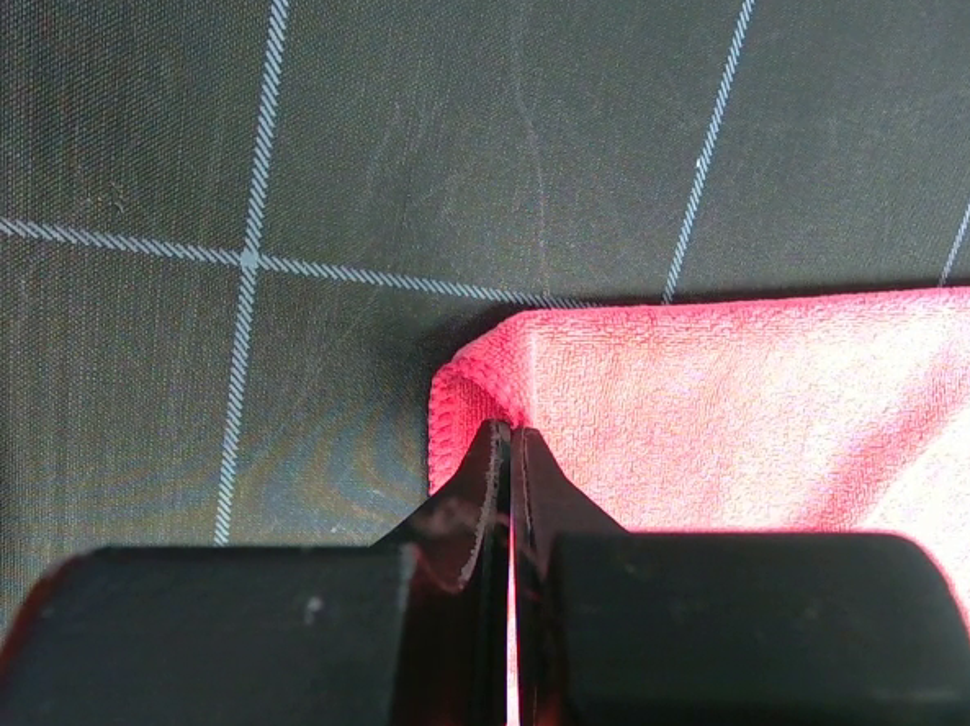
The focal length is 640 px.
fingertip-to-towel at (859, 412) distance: 127 mm
